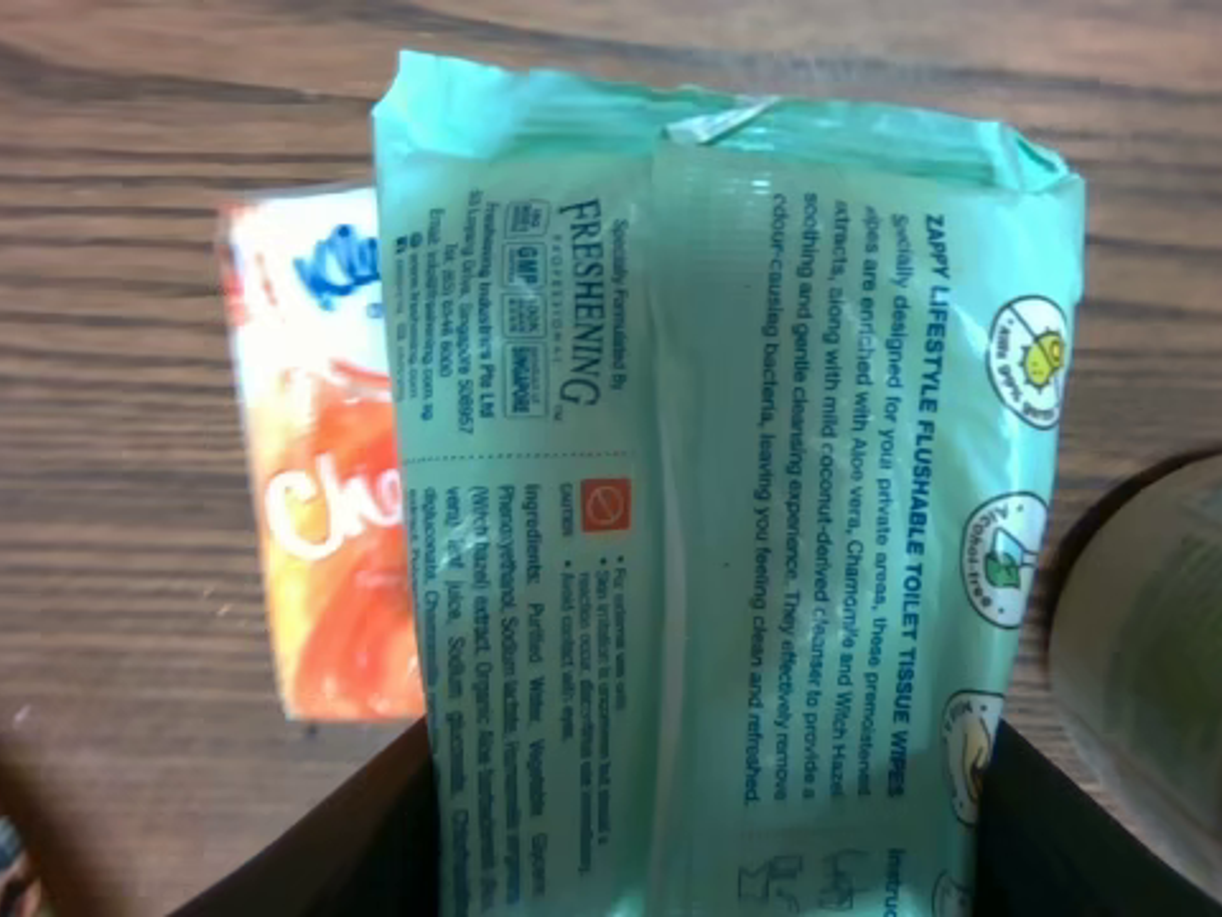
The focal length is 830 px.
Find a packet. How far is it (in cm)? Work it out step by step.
Pixel: (734, 291)
Opposite edges: (406, 483), (1050, 483)
Apparent size = 1050 − 406 = 644 px
True size ≈ 5.5 cm
Distance = focal length × true size ÷ apparent size = 830 × 5.5 ÷ 644 = 7.1 cm
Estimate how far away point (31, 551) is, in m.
0.140
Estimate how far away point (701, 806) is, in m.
0.074
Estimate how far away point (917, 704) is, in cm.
7.3
